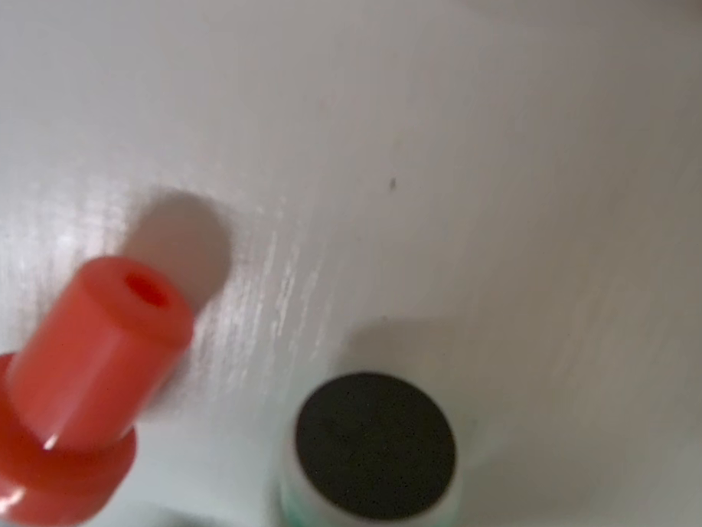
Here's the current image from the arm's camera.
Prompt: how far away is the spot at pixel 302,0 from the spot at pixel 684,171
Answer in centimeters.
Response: The actual distance between the spot at pixel 684,171 and the spot at pixel 302,0 is close to 5.6 centimeters.

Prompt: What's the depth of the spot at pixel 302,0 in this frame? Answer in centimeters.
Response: From the viewpoint of this photo, the spot at pixel 302,0 is 6.4 centimeters away.

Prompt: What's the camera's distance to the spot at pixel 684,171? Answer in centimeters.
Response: From the lens, the spot at pixel 684,171 is about 7.3 centimeters away.

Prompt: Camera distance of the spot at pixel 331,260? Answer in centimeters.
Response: Relative to the camera, the spot at pixel 331,260 sits at a depth of 7.8 centimeters.

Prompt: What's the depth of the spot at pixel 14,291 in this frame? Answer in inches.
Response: From the lens, the spot at pixel 14,291 is about 3.1 inches away.

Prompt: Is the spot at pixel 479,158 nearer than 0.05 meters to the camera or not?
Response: No

